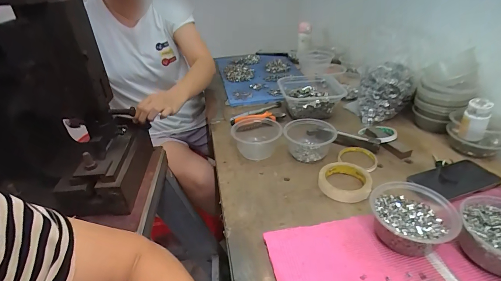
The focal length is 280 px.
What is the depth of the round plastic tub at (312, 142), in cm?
65.1
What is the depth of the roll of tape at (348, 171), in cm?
55.4
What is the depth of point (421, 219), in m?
0.404
